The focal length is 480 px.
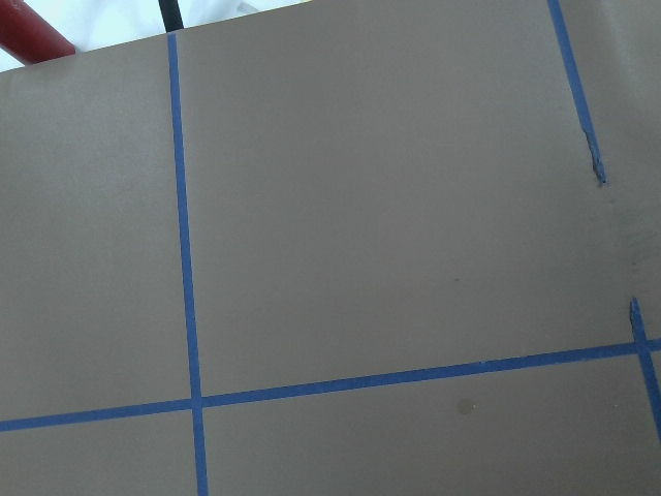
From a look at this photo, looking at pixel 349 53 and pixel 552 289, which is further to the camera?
pixel 349 53

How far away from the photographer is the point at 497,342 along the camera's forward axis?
1.402 feet

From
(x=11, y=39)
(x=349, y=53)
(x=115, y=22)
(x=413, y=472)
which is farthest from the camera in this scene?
(x=115, y=22)

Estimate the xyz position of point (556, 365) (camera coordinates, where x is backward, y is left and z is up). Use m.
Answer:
(-0.417, -0.196, -0.099)

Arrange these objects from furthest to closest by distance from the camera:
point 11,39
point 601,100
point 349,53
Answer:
point 11,39 → point 349,53 → point 601,100

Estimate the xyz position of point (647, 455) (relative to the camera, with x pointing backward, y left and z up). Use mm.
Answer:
(-394, -261, -169)

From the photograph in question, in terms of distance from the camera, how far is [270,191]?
1.592ft

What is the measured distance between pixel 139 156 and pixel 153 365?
22.0 centimetres

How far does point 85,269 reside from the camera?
502mm

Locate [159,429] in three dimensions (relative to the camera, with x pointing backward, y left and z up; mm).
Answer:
(-460, 164, -171)

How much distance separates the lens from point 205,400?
0.46 m

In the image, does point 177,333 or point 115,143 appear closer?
point 177,333

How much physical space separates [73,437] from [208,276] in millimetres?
205

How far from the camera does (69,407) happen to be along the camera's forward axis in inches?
18.80

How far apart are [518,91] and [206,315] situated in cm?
37.5

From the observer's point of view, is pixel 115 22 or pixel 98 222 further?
pixel 115 22

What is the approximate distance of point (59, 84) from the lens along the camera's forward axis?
1.798 feet

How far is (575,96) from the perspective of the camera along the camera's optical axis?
0.46 metres

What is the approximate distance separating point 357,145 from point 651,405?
346mm

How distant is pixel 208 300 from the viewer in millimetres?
475

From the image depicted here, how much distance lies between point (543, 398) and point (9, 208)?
57.8 centimetres

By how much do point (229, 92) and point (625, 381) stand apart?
46.6cm

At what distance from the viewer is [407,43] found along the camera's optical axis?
490 mm
